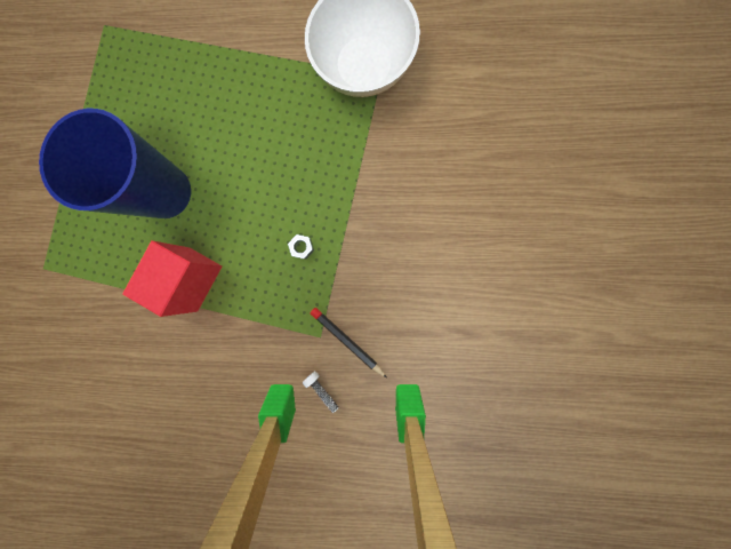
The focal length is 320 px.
Camera-to-pixel (657, 15) range? Around 0.281 metres.
Who's closer to the camera, the block at (171, 279) or pixel (316, 244)? The block at (171, 279).
The bowl at (361, 44) is how far from the camera? Around 0.292 metres.
Measure how far the pencil at (346, 341) and the nut at (296, 243) are from each other. Around 0.100 metres.
Find the distance between the pencil at (346, 341) and the camera. Around 0.281 metres.
depth of the bolt at (320, 391) Around 0.279 metres.
